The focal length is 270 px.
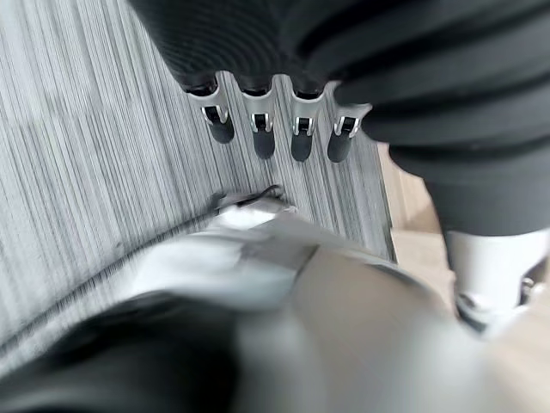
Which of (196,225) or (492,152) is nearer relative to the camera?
(492,152)

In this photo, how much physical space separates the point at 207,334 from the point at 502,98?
14.3 centimetres

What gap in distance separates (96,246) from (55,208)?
0.111 meters

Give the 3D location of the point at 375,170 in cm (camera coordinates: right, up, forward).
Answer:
(23.9, 13.3, 66.5)

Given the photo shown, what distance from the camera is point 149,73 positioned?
0.565 meters

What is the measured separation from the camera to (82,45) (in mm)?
542

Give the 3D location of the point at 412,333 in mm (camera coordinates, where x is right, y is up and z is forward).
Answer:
(82, -68, 165)

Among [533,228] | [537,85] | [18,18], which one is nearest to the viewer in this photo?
[537,85]

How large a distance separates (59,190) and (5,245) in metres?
0.156

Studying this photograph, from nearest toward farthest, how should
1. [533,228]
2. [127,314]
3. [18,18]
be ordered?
[533,228] → [127,314] → [18,18]

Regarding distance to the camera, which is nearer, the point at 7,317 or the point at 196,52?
the point at 196,52

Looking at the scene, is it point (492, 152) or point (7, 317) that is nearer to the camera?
point (492, 152)

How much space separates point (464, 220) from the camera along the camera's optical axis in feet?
0.383

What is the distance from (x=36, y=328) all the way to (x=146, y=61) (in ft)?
2.004

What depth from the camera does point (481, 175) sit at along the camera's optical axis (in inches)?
3.43

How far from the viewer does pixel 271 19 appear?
6.1 cm

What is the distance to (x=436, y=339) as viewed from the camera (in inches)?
6.42

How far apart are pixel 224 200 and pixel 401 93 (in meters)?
0.554

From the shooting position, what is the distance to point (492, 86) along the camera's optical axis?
0.063 meters

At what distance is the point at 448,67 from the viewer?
6.0cm

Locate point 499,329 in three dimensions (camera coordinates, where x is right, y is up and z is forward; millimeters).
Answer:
(139, -67, 168)

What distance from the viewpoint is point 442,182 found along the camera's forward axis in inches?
3.90

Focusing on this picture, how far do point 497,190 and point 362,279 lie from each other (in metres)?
0.126
